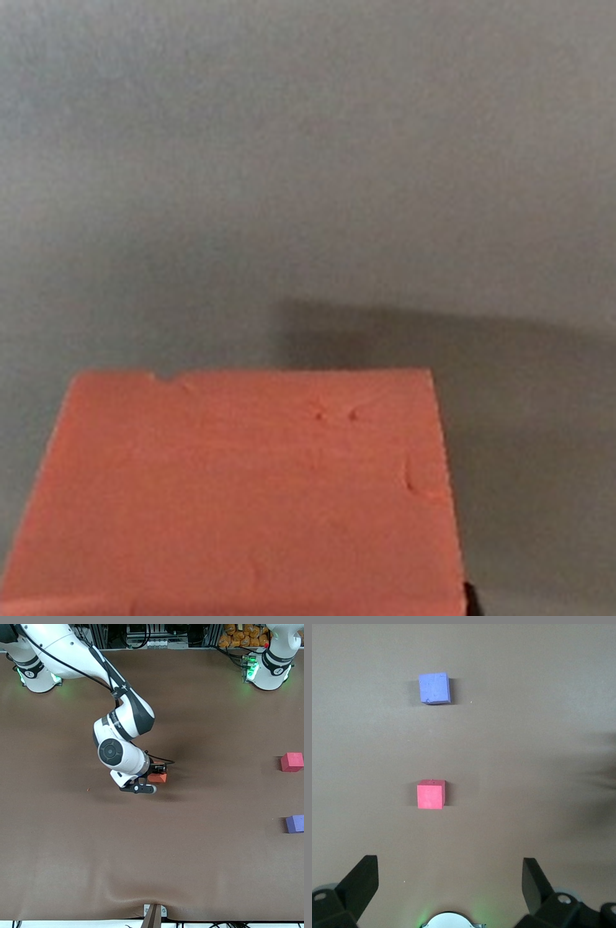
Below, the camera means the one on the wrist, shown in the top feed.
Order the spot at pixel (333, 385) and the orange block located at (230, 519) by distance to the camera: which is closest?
the orange block located at (230, 519)
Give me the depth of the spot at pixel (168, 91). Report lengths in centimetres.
20.7cm
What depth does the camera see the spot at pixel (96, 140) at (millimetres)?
216mm
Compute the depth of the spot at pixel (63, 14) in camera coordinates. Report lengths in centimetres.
20.1cm
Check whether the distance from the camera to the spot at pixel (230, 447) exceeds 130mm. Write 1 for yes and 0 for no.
1
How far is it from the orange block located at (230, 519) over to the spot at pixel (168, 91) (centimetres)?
9.6cm
